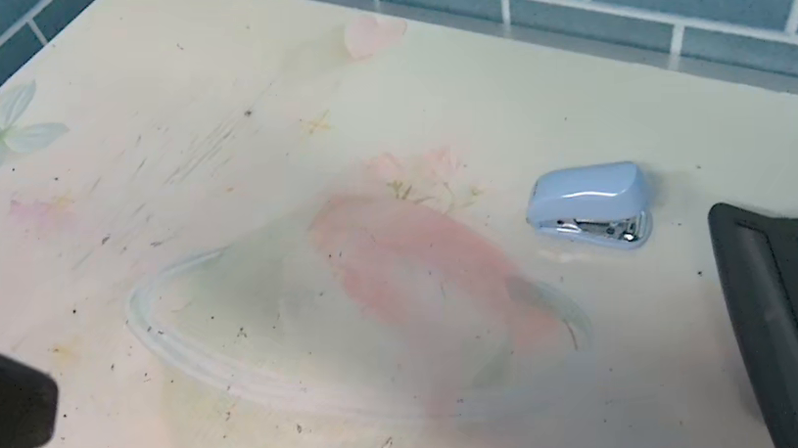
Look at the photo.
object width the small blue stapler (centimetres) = 6
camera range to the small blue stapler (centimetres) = 34
